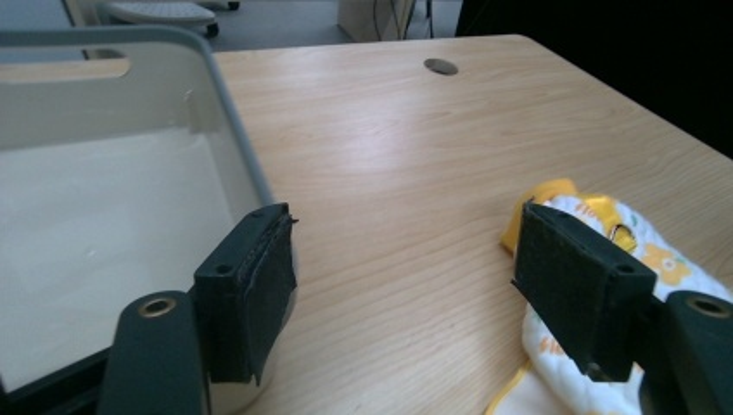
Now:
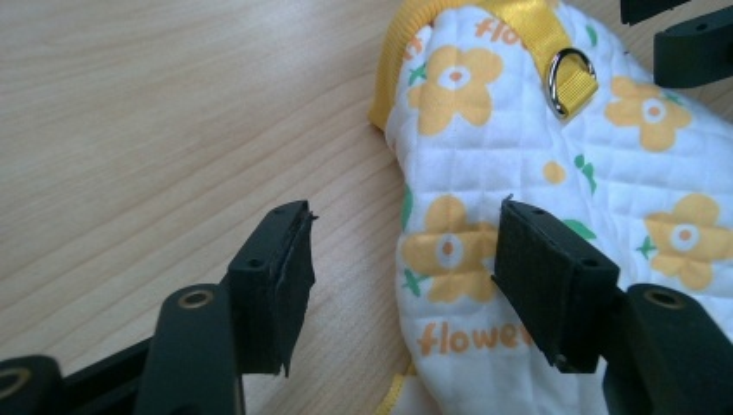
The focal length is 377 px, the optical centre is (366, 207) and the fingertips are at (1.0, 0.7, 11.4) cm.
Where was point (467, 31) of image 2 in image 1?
[569, 208]
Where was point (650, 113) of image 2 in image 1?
[667, 265]
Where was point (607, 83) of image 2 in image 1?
[642, 245]
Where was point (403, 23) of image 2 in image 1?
[535, 196]
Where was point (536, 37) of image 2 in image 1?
[605, 216]
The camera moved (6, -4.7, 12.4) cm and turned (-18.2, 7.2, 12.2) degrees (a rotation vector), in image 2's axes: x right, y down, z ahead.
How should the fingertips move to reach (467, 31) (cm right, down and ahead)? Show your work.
Match in image 1: (569, 208)
Lens distortion: small, but the point shifts too little to triangulate reliably
Depth by eye ~ 10.5 cm
Right of the camera = (x - centre x) * depth / focal length = (467 - 366) * 10.5 / 377 = 2.8 cm
Down from the camera = (y - centre y) * depth / focal length = (31 - 207) * 10.5 / 377 = -4.9 cm
Offset = (right, down, depth) - fingertips = (2.8, -4.9, 10.5) - (1.0, 0.7, 11.4) = (1.8, -5.6, -0.9) cm
If I closed now, would that point be between the fingertips? no
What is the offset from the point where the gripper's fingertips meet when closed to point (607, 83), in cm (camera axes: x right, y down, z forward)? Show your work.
Match in image 1: (642, 245)
Lens distortion: small, but the point shifts too little to triangulate reliably
Depth by eye ~ 13.1 cm
Right of the camera ~ 8.5 cm
Down from the camera ~ -4.4 cm
Offset = (right, down, depth) - fingertips = (8.5, -4.4, 13.1) - (1.0, 0.7, 11.4) = (7.5, -5.1, 1.7) cm
If I closed now, would that point be between the fingertips? no
